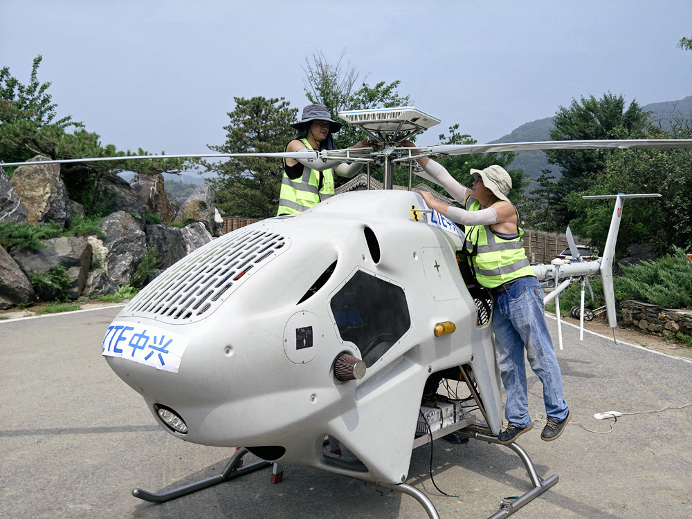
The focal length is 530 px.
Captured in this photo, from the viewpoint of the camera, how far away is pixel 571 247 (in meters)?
8.35

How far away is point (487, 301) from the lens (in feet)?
14.4

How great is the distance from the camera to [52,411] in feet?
19.1

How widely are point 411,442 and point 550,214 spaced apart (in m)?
37.8

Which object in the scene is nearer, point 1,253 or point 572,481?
point 572,481

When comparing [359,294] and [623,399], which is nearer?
[359,294]

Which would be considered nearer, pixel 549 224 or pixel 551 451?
pixel 551 451

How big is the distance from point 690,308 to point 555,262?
5586mm

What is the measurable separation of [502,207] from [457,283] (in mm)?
687

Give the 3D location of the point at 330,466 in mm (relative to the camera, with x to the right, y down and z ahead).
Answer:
(-99, 1319, 3383)

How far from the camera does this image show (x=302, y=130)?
4.69 m

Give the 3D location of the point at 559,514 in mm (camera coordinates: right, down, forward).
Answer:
(1512, 1808, 3758)

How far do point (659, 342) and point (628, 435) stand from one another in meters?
6.06

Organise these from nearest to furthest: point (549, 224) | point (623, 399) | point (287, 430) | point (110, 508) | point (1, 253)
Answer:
point (287, 430) → point (110, 508) → point (623, 399) → point (1, 253) → point (549, 224)

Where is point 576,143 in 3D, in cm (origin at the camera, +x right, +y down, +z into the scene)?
(147, -74, 338)

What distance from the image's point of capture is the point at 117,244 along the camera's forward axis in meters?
15.7

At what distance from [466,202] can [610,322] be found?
16.3 feet

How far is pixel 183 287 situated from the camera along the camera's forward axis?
9.70 ft

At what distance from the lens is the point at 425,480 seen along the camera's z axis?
424 centimetres

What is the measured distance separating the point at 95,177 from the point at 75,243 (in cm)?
360

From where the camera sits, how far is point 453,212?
3.90 m

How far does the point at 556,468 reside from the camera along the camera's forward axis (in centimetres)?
458

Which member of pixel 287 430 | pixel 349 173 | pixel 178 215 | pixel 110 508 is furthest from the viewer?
pixel 178 215
